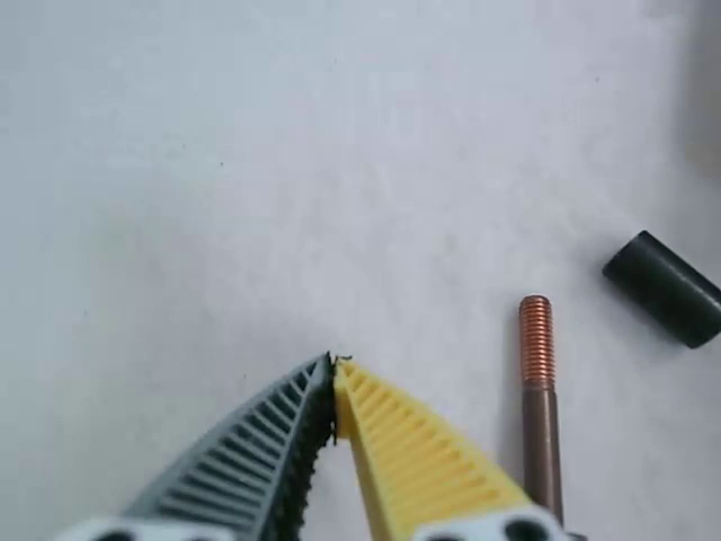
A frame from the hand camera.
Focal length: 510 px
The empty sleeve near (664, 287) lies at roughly 16.7 centimetres from the camera.
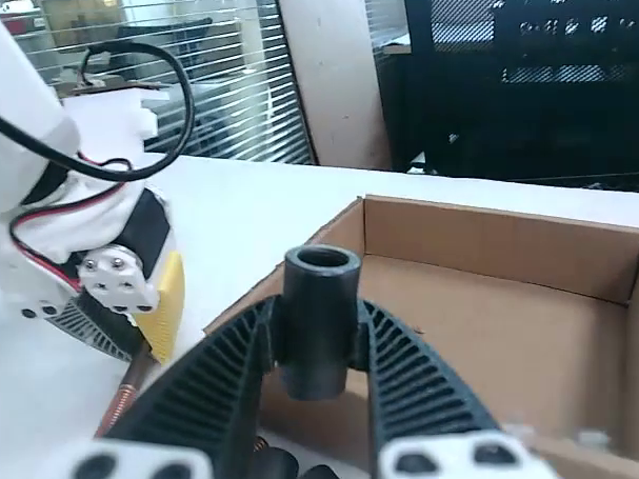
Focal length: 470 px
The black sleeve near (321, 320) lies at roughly 11.0 centimetres from the camera.
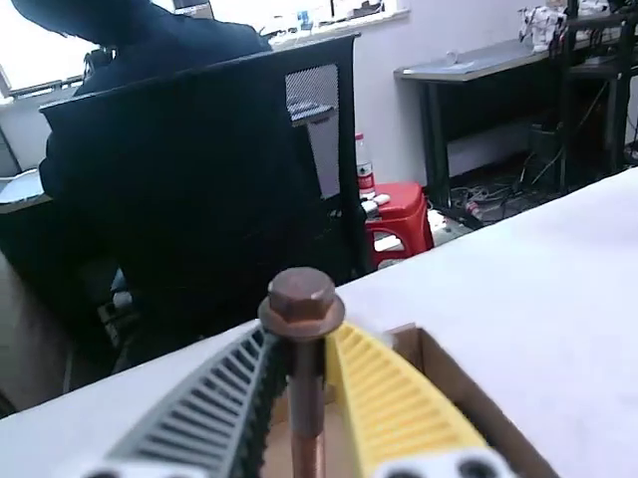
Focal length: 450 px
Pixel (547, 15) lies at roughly 184.5 centimetres from the camera.
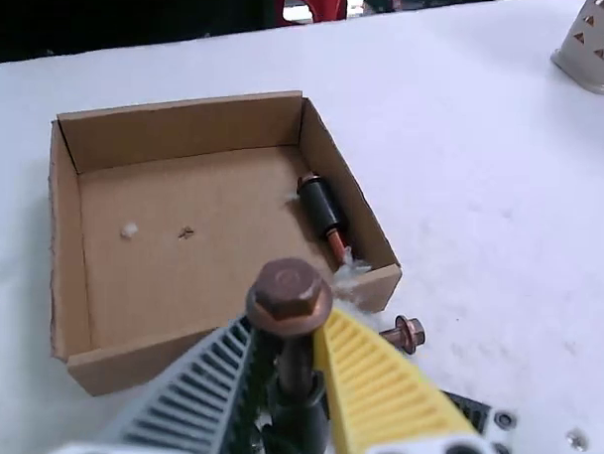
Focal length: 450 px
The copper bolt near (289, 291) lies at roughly 11.5 centimetres from the camera.
